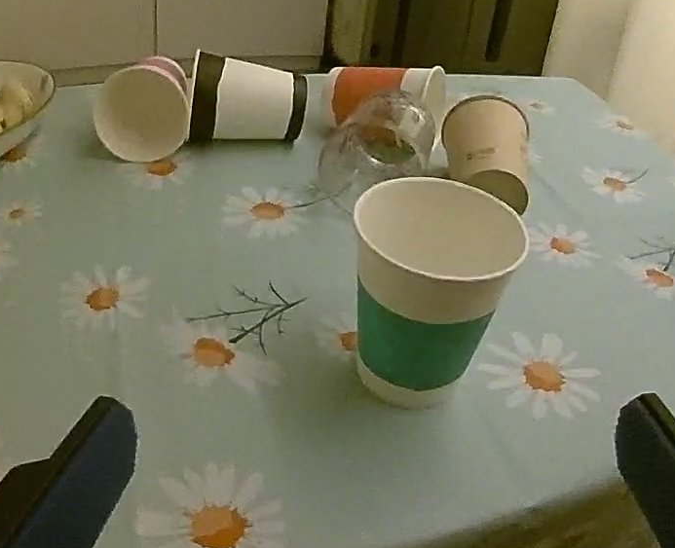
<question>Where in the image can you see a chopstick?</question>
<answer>I don't see any chopstick in this image.</answer>
<question>Where in the image can you see a teal-banded cup?</question>
<answer>(433, 293)</answer>
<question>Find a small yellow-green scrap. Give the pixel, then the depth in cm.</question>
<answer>I can't see the small yellow-green scrap here.</answer>
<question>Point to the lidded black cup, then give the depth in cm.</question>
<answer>I'd need a view that shows the lidded black cup, and this one doesn't.</answer>
<question>How far is the surface at (378, 36) from the surface at (399, 490)? Roughly is fine. Answer in a sentence.</question>
<answer>The distance separating the surface at (378, 36) and the surface at (399, 490) is roughly 140 cm.</answer>
